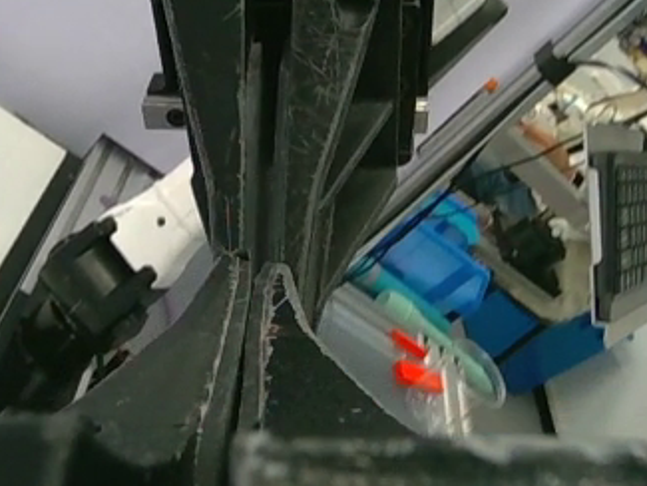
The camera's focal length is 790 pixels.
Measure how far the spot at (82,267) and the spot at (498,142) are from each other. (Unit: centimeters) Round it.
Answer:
48 centimeters
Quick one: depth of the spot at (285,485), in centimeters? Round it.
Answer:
3 centimeters
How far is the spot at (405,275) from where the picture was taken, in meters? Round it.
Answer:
1.18 meters
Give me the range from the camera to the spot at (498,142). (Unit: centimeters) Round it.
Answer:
84 centimeters
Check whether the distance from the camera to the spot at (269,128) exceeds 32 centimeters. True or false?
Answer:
False
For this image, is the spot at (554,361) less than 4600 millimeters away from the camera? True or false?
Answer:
True
